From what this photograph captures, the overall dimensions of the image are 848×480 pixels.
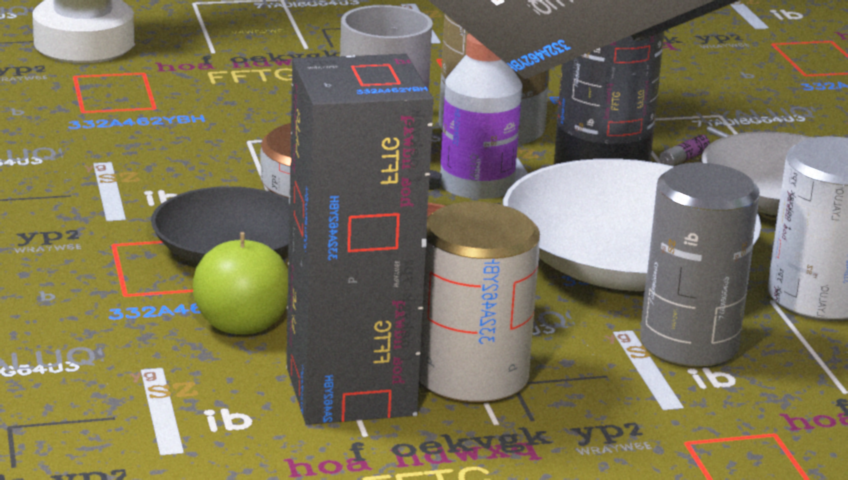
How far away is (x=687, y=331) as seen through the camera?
1.325m

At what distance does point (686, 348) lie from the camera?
133.1cm

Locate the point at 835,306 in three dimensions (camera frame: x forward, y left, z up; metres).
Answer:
(1.398, -0.282, -0.046)

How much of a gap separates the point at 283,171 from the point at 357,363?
31.5 cm

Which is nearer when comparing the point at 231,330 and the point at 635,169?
the point at 231,330

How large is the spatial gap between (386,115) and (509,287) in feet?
0.483

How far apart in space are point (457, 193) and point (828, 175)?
1.034 feet

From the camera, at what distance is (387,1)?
6.346 feet

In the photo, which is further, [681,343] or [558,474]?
[681,343]

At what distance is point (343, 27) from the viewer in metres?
1.575

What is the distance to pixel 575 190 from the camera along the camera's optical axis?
152.6cm

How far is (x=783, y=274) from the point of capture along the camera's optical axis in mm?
1408

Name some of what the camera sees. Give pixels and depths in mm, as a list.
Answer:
- box (357, 235): 1205 mm

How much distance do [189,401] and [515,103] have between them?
0.394 meters

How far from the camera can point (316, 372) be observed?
124.1 cm

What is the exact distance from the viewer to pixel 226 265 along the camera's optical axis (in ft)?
4.341

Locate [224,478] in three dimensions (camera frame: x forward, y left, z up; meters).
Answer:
(1.200, 0.117, -0.140)
